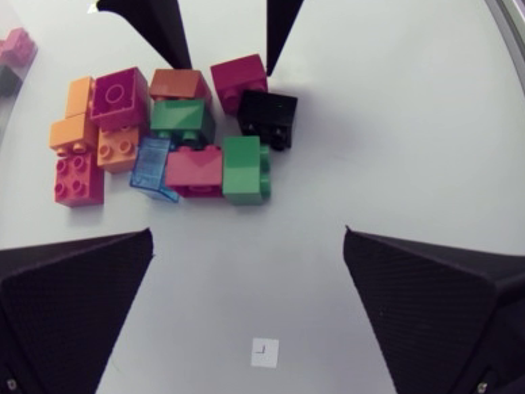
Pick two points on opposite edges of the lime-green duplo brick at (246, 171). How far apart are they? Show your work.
True size ≈ 2.6 cm
Edges: (223, 171), (269, 171)
Size in pixels = 269 − 223 = 46 px
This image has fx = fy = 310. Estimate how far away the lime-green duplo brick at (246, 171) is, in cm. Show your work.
Depth = focal length × true size / size in pixels = 310 × 2.6 / 46 = 17.5 cm
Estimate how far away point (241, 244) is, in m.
0.18
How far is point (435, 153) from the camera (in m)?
0.18
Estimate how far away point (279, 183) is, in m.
0.19
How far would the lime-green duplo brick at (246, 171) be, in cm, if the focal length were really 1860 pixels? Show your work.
Depth = focal length × true size / size in pixels = 1860 × 2.6 / 46 = 105.1 cm
